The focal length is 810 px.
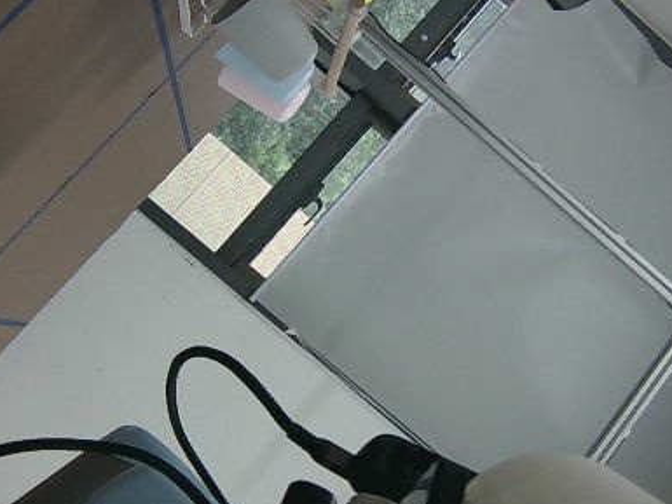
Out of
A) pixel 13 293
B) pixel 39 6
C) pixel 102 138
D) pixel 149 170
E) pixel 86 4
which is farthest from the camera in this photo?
pixel 149 170

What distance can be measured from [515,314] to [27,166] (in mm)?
2181

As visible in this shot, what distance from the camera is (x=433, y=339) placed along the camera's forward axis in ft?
9.04

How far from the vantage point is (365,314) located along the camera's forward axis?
2.74m

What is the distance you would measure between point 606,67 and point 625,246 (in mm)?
1744

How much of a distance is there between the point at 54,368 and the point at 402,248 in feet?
3.81

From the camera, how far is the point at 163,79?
1022 mm

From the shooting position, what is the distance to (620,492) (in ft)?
0.63

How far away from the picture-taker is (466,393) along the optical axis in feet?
9.02

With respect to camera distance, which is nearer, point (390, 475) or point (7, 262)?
point (390, 475)

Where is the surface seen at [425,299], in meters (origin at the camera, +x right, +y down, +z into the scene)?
(0.306, 0.162, 2.770)

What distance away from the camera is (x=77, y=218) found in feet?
3.76

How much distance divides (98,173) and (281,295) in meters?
1.66

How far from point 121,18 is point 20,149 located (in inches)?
6.34

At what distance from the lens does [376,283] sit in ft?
9.05

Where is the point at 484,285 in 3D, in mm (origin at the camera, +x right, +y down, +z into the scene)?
(517, 116, 2801)

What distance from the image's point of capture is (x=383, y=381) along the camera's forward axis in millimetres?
2720

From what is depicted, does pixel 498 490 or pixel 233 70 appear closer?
pixel 498 490

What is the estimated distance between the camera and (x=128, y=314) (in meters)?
2.42

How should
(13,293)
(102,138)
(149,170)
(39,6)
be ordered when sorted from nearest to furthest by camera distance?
(39,6), (102,138), (13,293), (149,170)

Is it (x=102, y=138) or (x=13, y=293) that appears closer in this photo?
(x=102, y=138)

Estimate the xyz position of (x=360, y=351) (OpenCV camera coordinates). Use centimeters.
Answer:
(8.3, 33.5, 272.3)

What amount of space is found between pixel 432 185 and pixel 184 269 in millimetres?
912
